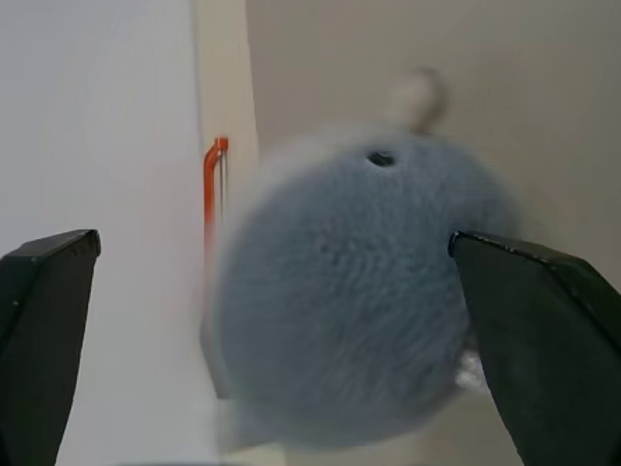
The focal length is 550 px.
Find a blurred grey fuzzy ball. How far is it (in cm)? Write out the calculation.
Position in the image: (357, 284)
Edges: (280, 152), (431, 415)
Size in pixels = √((431 − 280)² + (415 − 152)²) = 303 px
Real size ≈ 6.2 cm
Depth = focal length × real size ÷ size in pixels = 550 × 6.2 ÷ 303 = 11.3 cm
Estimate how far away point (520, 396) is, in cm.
8.3
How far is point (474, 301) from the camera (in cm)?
9.8
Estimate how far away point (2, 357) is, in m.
0.063
